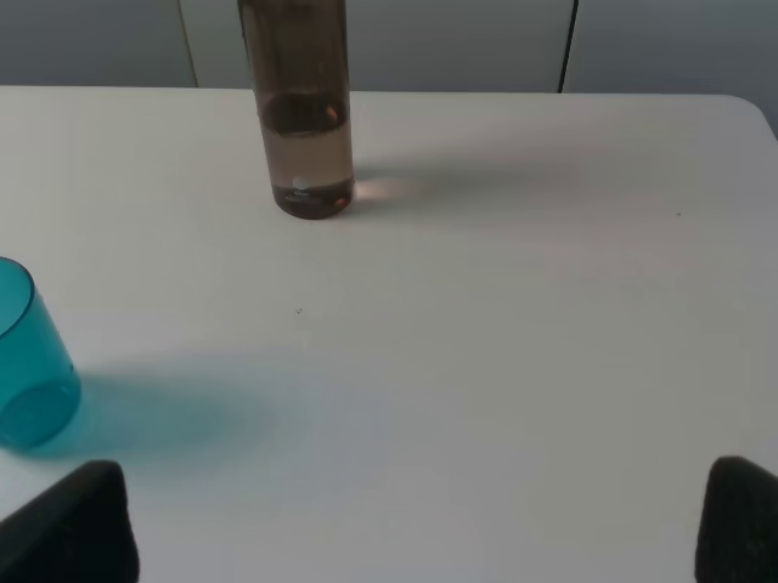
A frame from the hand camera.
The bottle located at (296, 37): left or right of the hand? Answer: Left, no doubt.
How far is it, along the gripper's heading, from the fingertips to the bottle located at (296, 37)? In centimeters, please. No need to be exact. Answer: 37 cm along the approach axis.
